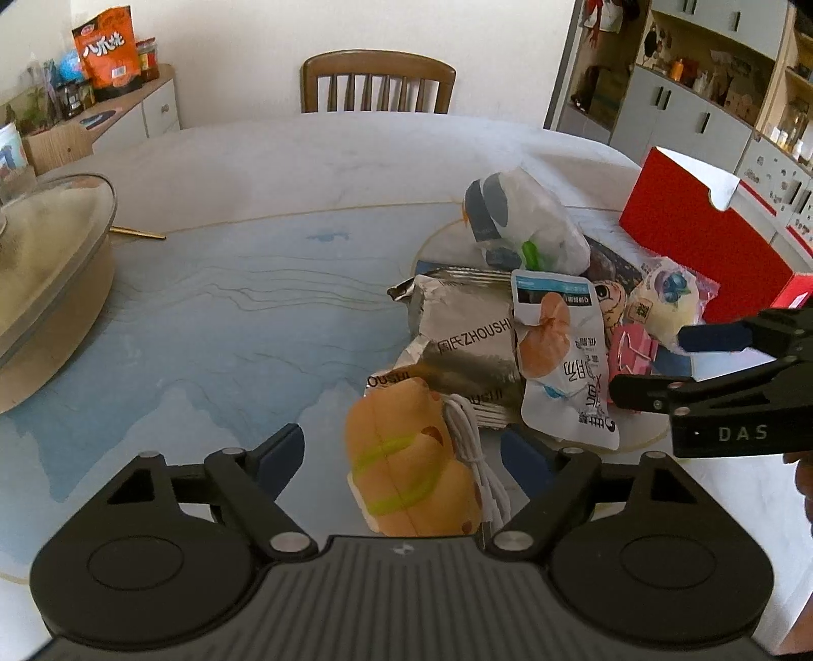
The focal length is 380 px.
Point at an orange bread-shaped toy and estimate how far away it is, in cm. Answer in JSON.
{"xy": [407, 468], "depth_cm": 13.2}
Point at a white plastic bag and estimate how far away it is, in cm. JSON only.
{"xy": [529, 224], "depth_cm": 21.6}
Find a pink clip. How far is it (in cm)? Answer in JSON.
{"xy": [633, 351], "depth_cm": 20.5}
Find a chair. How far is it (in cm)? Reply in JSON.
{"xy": [378, 63], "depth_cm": 91.2}
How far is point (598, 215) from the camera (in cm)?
39.0
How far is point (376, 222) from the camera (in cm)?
31.5
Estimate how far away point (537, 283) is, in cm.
22.2
